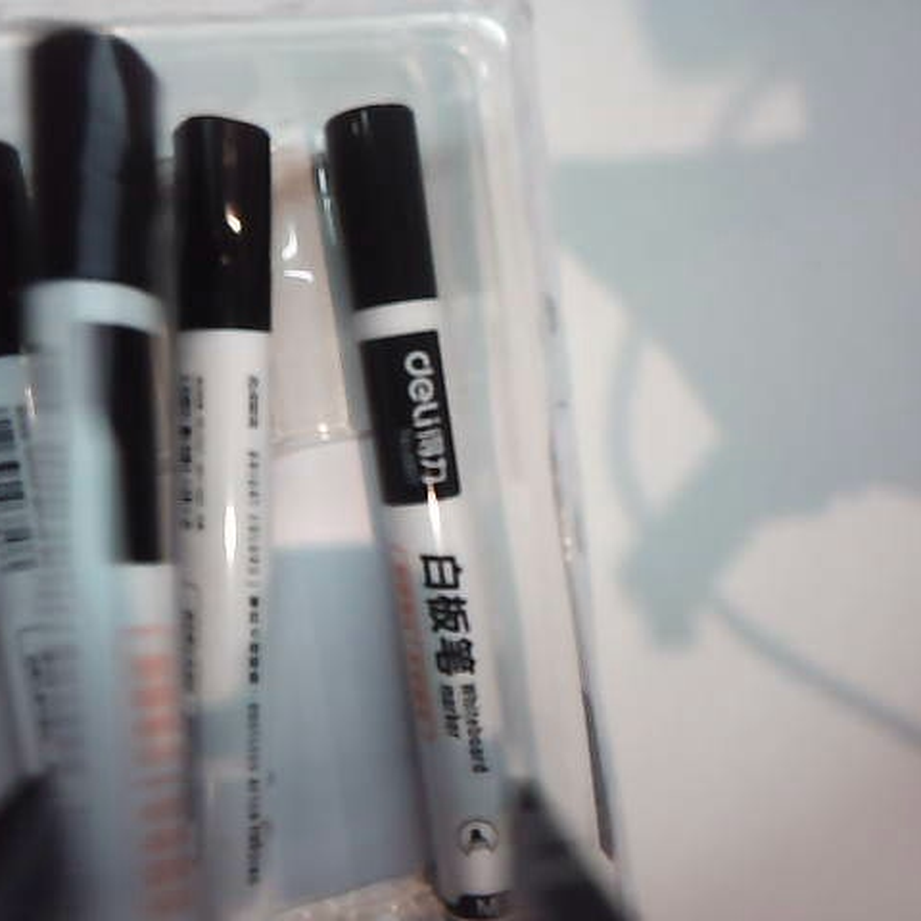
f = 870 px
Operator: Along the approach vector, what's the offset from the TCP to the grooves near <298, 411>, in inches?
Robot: 2.8
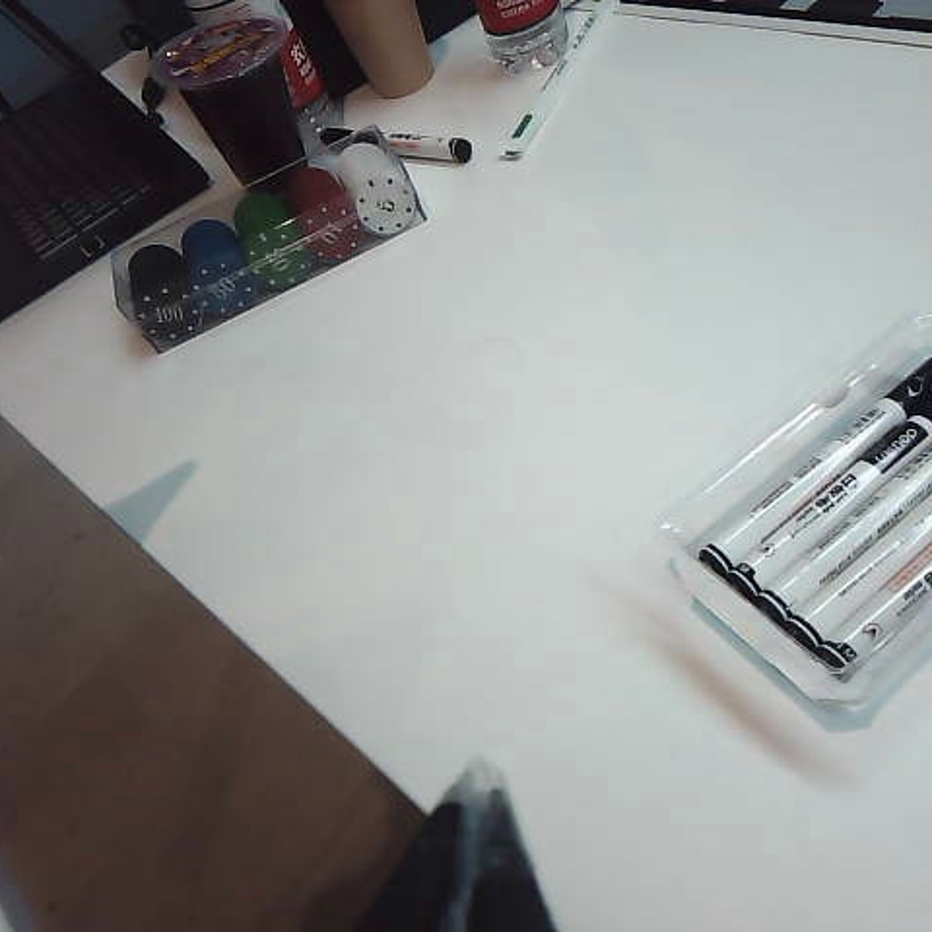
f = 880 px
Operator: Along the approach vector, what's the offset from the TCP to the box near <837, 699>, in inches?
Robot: 6.4
